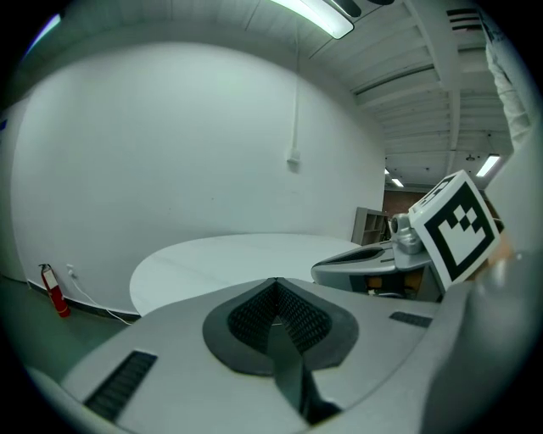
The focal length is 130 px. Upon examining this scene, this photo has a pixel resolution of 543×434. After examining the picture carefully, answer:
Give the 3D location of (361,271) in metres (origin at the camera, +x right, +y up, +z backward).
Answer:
(0.078, -0.050, -0.095)

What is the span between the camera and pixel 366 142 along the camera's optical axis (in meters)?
1.331

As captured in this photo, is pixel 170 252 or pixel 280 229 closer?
pixel 170 252

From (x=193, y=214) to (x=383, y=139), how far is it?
2823 mm

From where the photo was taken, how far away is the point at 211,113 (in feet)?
1.994

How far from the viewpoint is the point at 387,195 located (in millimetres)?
4695

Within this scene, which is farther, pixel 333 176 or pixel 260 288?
pixel 333 176

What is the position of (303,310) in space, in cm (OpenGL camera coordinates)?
(1.9, -6.0, -6.9)

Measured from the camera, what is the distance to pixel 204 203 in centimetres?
69.4

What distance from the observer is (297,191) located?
3.145 ft

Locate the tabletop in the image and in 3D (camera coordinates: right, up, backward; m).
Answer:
(221, 259), at (-0.204, -0.172, -0.465)

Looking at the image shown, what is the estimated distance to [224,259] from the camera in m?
0.468

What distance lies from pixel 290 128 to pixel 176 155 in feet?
2.583

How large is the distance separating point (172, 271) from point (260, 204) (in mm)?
626

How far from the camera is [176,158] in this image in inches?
22.90

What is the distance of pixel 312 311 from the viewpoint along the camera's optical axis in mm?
62

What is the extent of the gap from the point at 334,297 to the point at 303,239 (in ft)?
2.698
